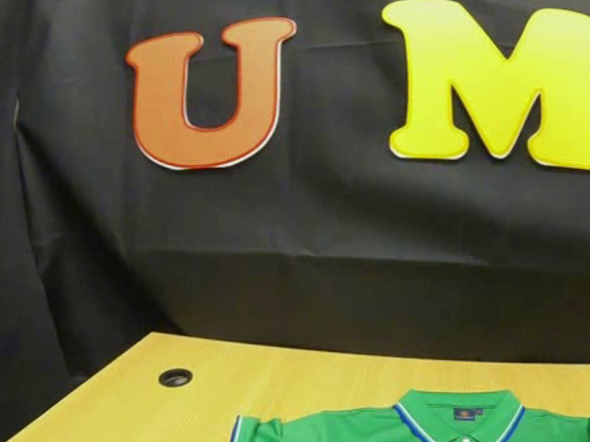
Prompt: the depth at point <421, 318>?
(A) 1915 mm
(B) 1053 mm
(C) 579 mm
(D) 319 mm
Response: C

Prompt: how far is point <331, 260> from point <383, 323> in real life
(A) 133 mm
(B) 26 mm
(C) 77 mm
(D) 45 mm
Response: A

Prompt: From where this photo was taken, how far away is point <327, 203>?
(A) 590 mm
(B) 1170 mm
Response: A

Prompt: What's the depth of point <238, 428> in this frame?
(A) 205 mm
(B) 404 mm
Response: B

Prompt: Estimate the real-world distance between point <238, 428> and point <38, 381>.
(A) 1056 mm
(B) 525 mm
(C) 2125 mm
Response: B

